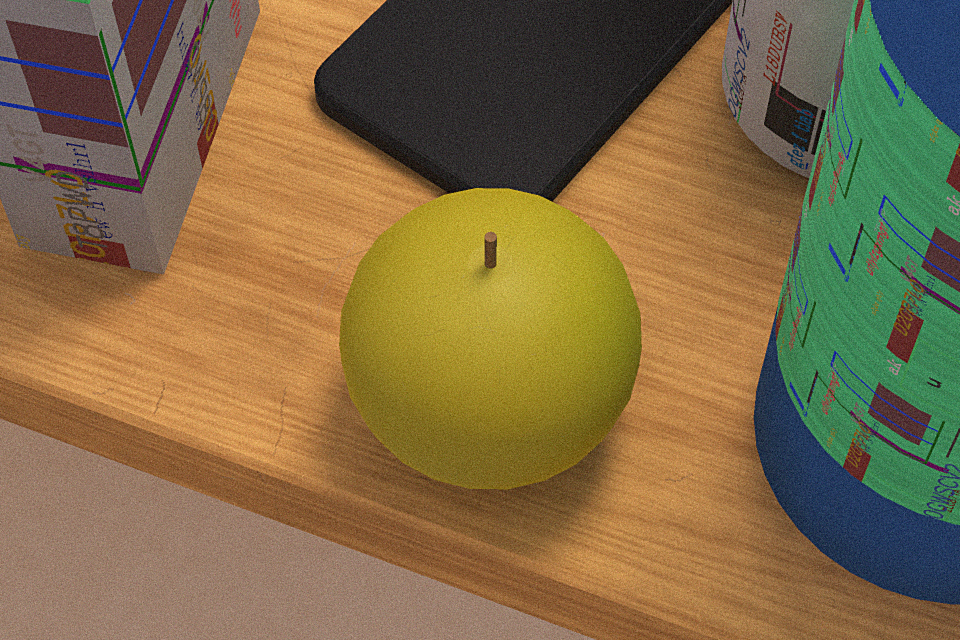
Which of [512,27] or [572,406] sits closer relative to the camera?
[572,406]

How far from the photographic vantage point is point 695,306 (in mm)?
460

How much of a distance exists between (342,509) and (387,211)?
3.17 inches

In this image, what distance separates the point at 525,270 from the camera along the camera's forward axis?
393mm

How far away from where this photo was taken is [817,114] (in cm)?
45.1

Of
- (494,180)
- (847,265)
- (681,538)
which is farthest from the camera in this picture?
(494,180)

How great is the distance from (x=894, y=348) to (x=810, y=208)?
0.112 feet

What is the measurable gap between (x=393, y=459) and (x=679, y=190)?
0.104 metres

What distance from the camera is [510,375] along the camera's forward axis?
388 mm

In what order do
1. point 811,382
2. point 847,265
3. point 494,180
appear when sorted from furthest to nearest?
point 494,180 > point 811,382 > point 847,265

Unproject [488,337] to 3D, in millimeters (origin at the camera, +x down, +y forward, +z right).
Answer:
(4, 388, 2)

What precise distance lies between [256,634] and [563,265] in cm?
85.9

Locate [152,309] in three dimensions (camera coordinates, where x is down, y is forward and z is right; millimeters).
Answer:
(-3, 460, -80)

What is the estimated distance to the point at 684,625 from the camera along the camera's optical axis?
1.376 feet

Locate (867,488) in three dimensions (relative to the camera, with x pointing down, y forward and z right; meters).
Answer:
(0.035, 0.392, 0.081)

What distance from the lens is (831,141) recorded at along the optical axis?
0.343 m

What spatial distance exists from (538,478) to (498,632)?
2.686ft

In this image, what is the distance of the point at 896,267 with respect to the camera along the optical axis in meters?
0.331

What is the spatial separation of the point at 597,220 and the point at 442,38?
6.6 centimetres

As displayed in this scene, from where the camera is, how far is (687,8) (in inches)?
19.61

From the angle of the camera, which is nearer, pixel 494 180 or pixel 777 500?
pixel 777 500

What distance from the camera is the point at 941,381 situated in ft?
1.134
